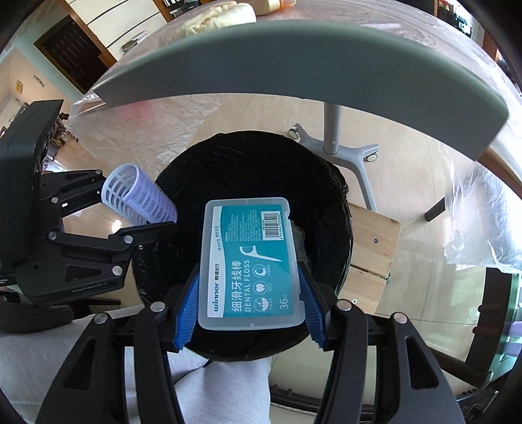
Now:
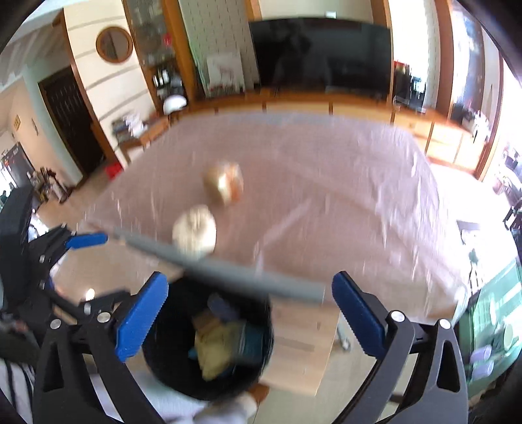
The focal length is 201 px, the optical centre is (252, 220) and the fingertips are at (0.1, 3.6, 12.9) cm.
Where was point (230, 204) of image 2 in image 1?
[278, 10]
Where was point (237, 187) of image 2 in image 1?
[289, 1]
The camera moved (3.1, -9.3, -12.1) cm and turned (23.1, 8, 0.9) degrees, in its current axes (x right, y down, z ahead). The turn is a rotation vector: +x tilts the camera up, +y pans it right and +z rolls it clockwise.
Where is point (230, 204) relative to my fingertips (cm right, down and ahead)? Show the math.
In image 1: (278, 10)
Lens distortion: too large to triangulate
Depth ≈ 26.7 cm
Right of the camera = (x - centre x) · depth / focal length = (230 - 252) · 26.7 / 201 = -2.9 cm
Down from the camera = (y - centre y) · depth / focal length = (204 - 220) · 26.7 / 201 = -2.1 cm
From the fingertips = (right, down, depth) - fingertips = (-2.9, -2.1, 26.7) - (0.1, 3.6, 12.9) = (-3.0, -5.7, 13.8) cm
Between the fingers? no
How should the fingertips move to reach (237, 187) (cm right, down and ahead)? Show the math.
In image 1: (289, 1)
Lens distortion: too large to triangulate
Depth ≈ 27.4 cm
Right of the camera = (x - centre x) · depth / focal length = (237 - 252) · 27.4 / 201 = -2.0 cm
Down from the camera = (y - centre y) · depth / focal length = (187 - 220) · 27.4 / 201 = -4.5 cm
From the fingertips = (right, down, depth) - fingertips = (-2.0, -4.5, 27.4) - (0.1, 3.6, 12.9) = (-2.1, -8.1, 14.5) cm
Between the fingers? no
